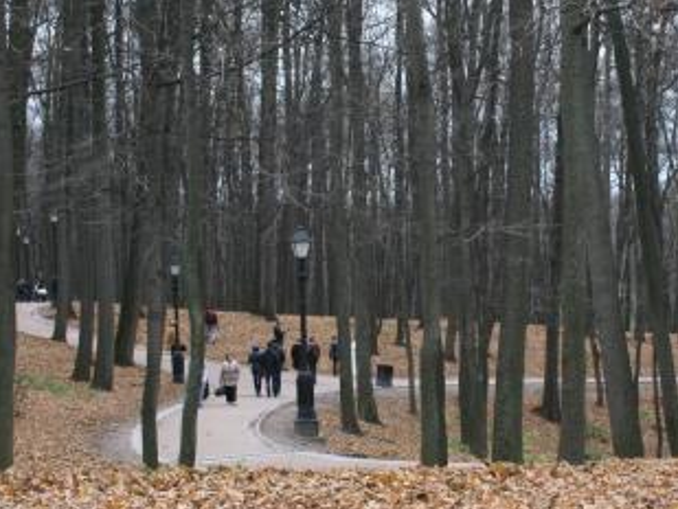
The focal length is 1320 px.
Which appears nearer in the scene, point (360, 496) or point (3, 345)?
point (360, 496)

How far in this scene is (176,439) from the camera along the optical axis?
22476 millimetres

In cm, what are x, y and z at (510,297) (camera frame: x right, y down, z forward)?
(217, 54, 1666)

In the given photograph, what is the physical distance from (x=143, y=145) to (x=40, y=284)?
45.8 metres

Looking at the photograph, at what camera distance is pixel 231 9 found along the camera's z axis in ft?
49.1

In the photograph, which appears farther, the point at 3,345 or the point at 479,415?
the point at 479,415

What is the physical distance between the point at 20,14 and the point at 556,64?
1111cm

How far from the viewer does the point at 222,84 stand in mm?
16221

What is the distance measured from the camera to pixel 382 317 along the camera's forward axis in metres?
52.2

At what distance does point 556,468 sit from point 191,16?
6035 millimetres

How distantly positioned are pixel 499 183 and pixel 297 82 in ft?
33.9

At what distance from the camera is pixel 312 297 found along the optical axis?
200ft

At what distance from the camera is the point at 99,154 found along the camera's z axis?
790 inches

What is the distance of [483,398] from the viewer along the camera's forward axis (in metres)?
22.2

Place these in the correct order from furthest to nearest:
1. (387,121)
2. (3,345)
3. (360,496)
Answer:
(387,121)
(3,345)
(360,496)

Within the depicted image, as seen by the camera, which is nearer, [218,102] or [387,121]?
[218,102]

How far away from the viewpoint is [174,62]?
1462 cm

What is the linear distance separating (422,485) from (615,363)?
4.00 meters

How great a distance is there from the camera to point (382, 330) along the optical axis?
4768 cm

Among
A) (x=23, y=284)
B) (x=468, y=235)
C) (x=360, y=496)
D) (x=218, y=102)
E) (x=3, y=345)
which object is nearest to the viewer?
(x=360, y=496)

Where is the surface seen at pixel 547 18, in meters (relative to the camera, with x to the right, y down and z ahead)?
(2.53, -2.87, 16.01)

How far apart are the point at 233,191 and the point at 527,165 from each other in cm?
2467

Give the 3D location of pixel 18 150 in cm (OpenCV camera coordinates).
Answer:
(-647, -211, 2770)
